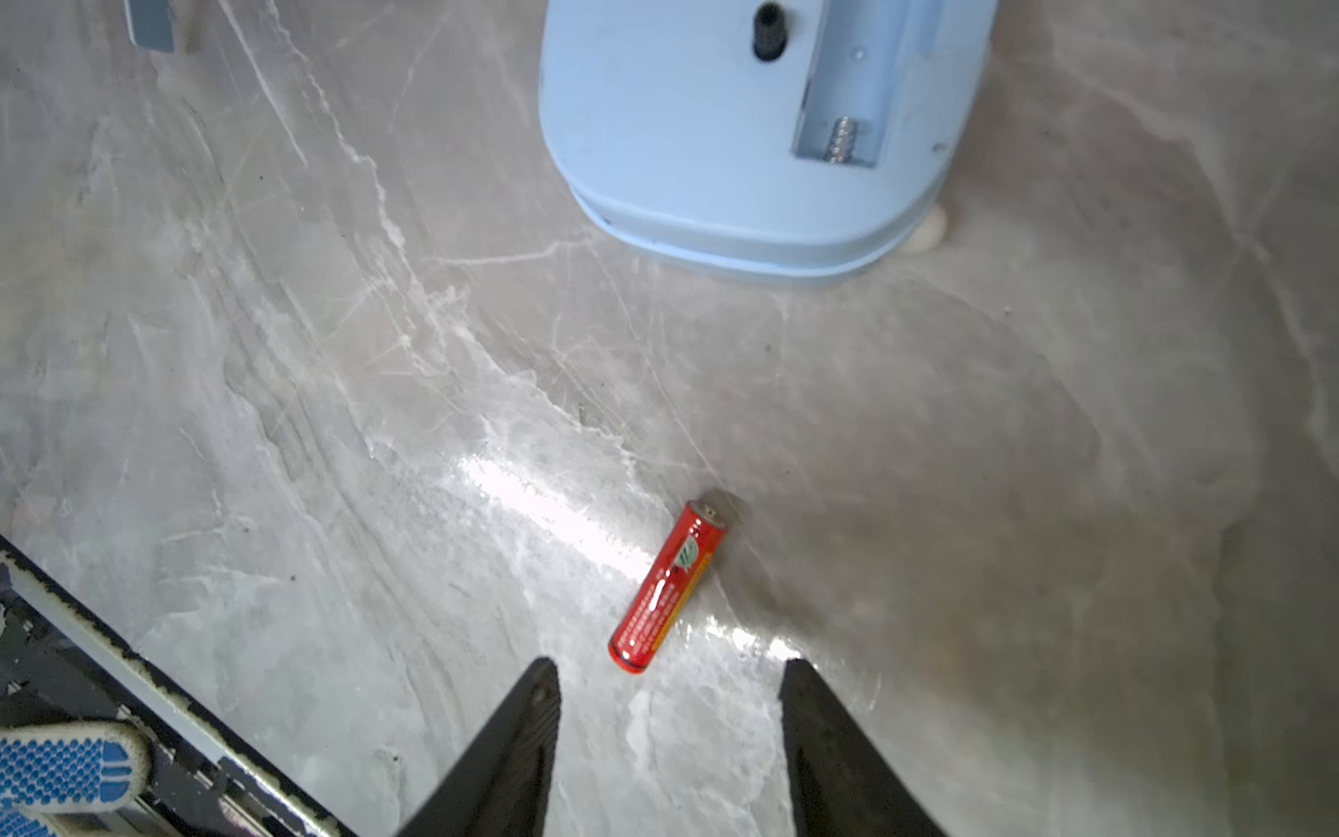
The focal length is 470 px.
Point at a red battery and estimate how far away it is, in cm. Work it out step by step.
Location: (699, 530)
Opposite edges: (622, 667), (712, 508)
Span in pixels = sqrt((712 - 622)**2 + (667 - 508)**2) = 183 px
Real span ~ 4.9 cm
Distance from the camera = focal length * real span / span in pixels = 470 * 4.9 / 183 = 12.6 cm
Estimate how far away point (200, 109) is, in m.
0.173
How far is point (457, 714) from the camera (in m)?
0.162
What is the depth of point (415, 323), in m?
0.158
